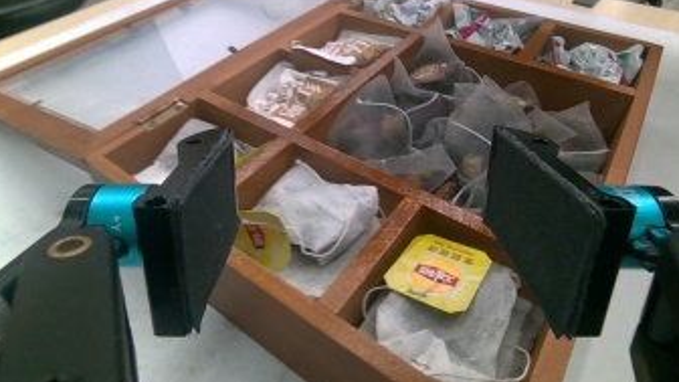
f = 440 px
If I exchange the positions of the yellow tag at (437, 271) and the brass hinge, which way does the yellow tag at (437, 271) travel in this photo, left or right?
left

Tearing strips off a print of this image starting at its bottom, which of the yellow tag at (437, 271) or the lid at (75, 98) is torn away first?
the yellow tag

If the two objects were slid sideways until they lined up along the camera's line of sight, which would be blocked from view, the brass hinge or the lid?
the lid

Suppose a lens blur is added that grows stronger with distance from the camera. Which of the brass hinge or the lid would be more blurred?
the lid

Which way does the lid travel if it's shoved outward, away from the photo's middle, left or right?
left

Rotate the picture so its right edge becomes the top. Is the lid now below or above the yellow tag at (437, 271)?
below

